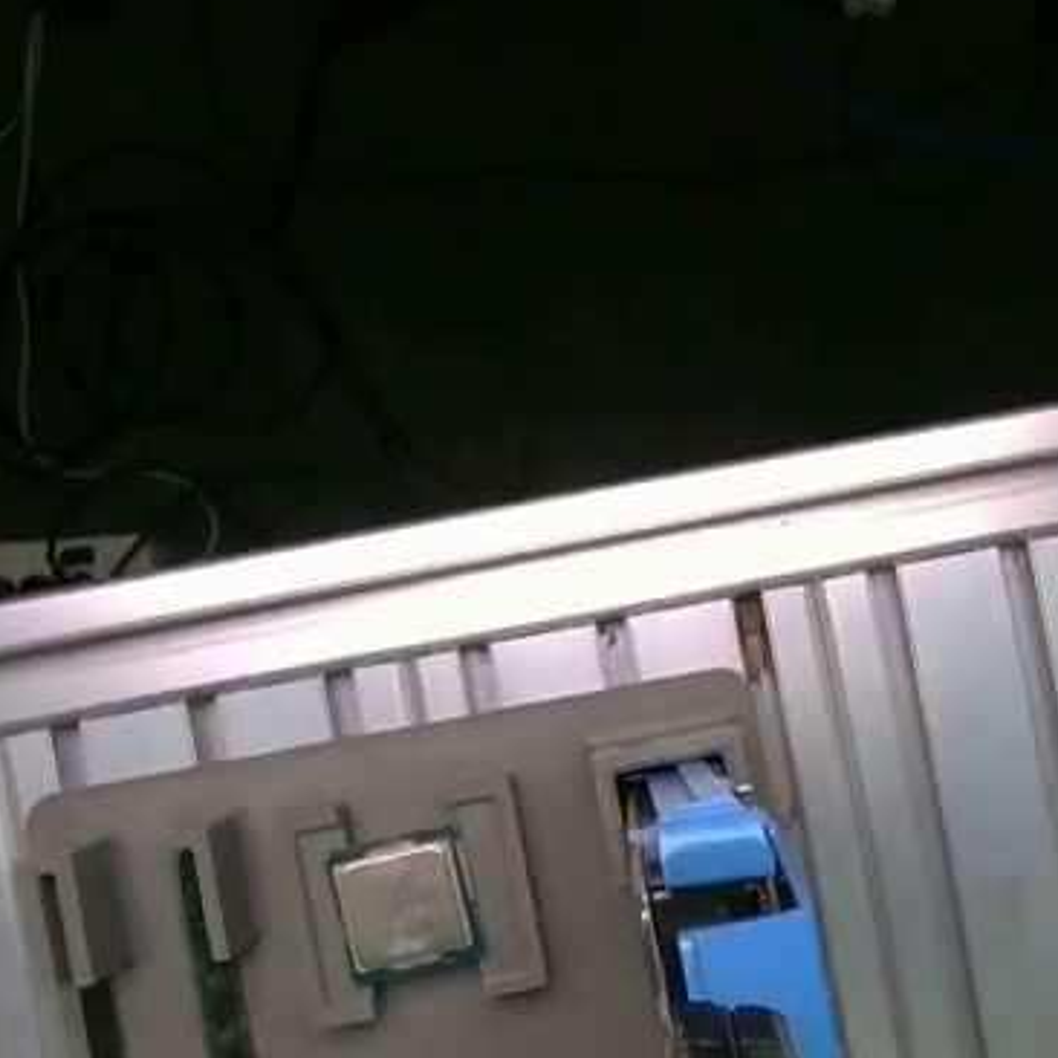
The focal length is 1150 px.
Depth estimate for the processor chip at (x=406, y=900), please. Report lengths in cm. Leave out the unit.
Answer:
30.8
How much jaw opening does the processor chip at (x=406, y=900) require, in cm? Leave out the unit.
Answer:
3.3
